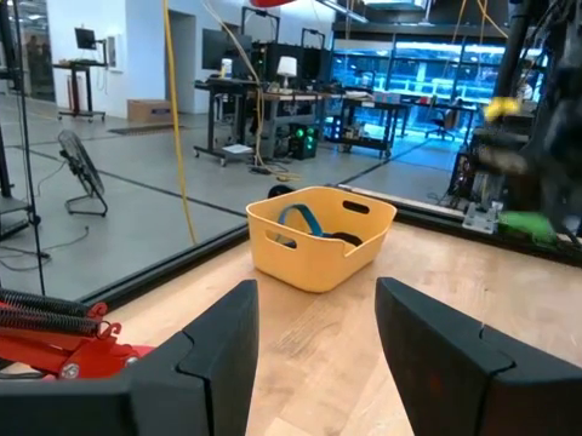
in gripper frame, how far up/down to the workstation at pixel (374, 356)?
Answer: down: 188 mm
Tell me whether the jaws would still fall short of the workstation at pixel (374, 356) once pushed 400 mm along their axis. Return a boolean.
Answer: false
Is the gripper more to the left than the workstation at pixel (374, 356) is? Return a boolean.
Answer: true
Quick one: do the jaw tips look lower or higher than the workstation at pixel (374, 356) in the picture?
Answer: higher
